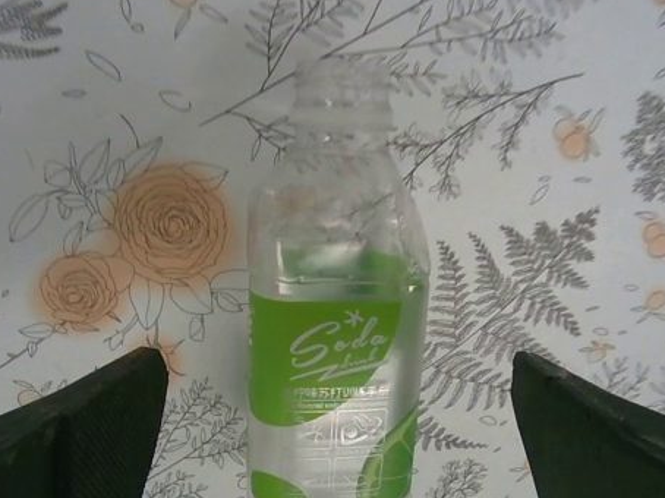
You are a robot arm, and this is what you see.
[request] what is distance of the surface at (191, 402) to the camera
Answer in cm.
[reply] 22.6 cm
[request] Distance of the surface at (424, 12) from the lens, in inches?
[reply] 8.0 in
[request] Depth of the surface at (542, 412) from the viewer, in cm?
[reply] 12.0 cm
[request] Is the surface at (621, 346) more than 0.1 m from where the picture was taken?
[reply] yep
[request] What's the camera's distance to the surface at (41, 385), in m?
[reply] 0.216 m
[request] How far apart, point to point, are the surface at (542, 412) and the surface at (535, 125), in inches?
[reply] 5.1 in
